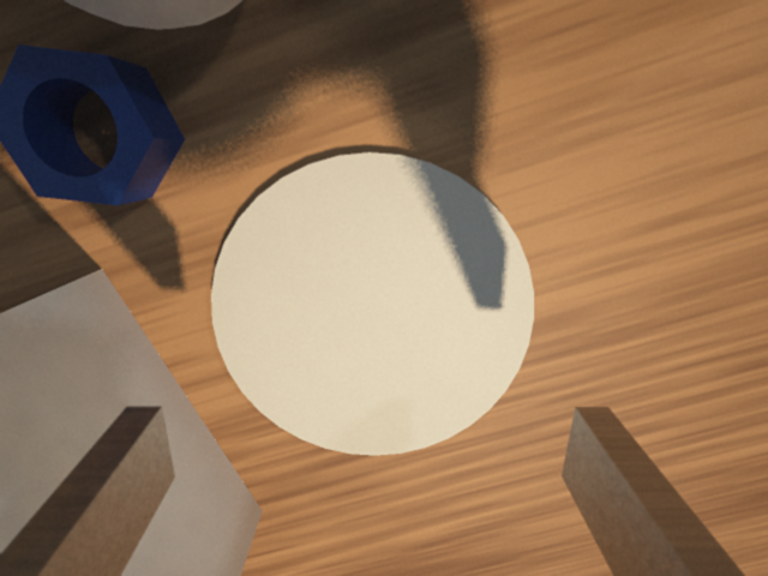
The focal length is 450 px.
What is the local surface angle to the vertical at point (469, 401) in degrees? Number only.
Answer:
90
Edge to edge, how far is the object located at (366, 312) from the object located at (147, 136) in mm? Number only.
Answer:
22
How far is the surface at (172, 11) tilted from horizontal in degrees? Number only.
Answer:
80
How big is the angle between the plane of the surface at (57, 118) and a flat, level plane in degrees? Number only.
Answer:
90
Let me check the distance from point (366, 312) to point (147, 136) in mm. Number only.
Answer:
69
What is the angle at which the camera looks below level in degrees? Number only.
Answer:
72
